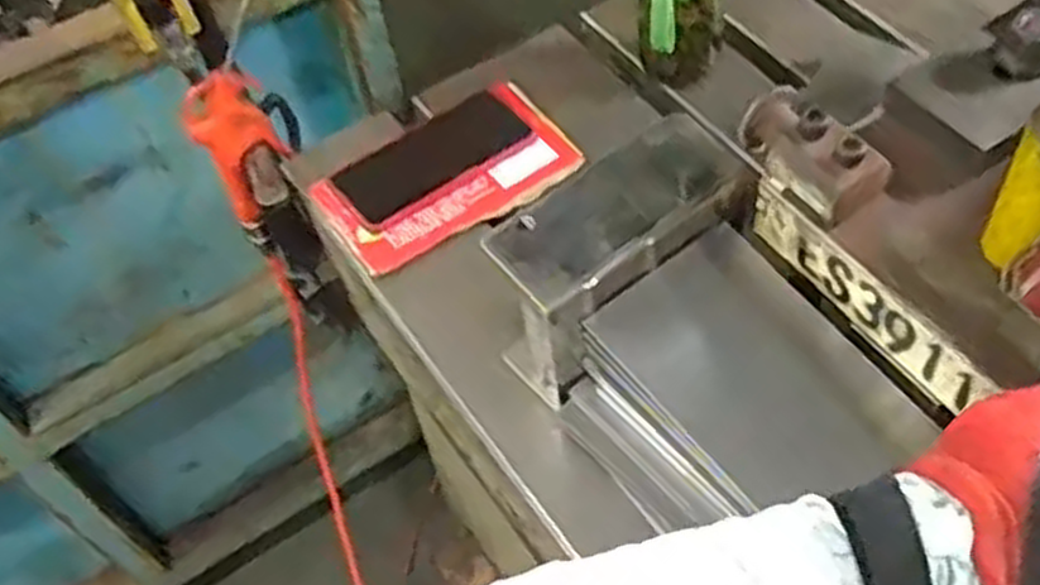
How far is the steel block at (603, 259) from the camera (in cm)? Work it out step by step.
Edges: (708, 133), (504, 358)
Real size across the view ≈ 20.3 cm
Size in pixels = √((708 - 504)² + (358 - 133)²) = 304 px
Focal length ≈ 1000 px
Distance from the camera = focal length × real size / size in pixels = 1000 × 20.3 / 304 = 66.8 cm
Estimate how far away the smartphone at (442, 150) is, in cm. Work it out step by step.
Edges: (349, 203), (512, 108)
Real size across the view ≈ 15.4 cm
Size in pixels = √((512 - 349)² + (203 - 108)²) = 189 px
Distance from the camera = focal length × real size / size in pixels = 1000 × 15.4 / 189 = 81.5 cm
